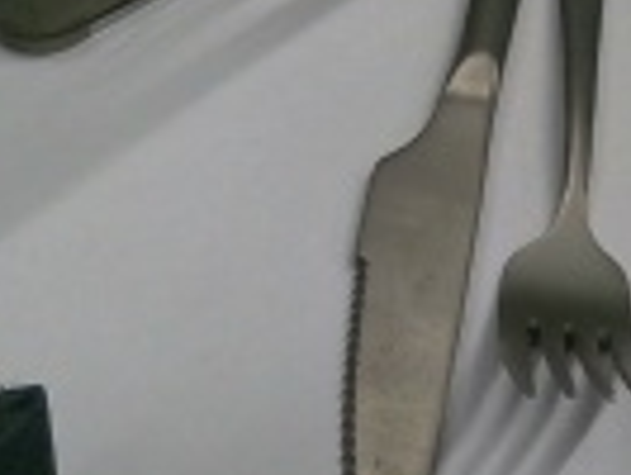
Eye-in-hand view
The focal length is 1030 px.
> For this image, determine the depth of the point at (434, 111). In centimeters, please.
20.9
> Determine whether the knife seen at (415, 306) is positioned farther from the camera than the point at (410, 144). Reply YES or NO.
NO
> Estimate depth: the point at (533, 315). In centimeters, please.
16.9
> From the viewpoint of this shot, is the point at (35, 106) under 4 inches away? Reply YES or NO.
NO
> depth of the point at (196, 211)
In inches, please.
7.5
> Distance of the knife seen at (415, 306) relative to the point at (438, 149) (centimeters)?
4.1
